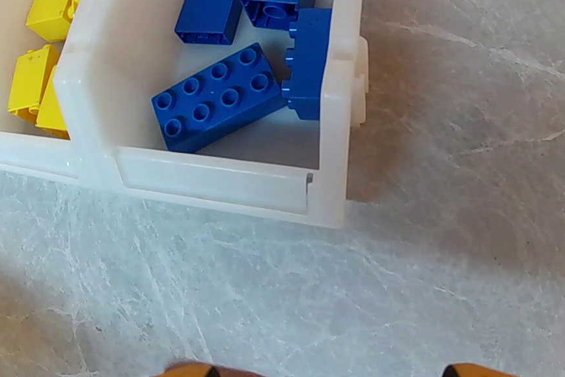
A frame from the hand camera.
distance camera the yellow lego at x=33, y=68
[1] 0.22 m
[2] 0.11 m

1

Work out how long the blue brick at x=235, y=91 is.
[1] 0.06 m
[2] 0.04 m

1

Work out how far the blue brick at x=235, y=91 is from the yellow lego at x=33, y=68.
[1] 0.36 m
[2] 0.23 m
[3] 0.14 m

3

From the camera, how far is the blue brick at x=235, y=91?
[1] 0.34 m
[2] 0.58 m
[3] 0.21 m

3

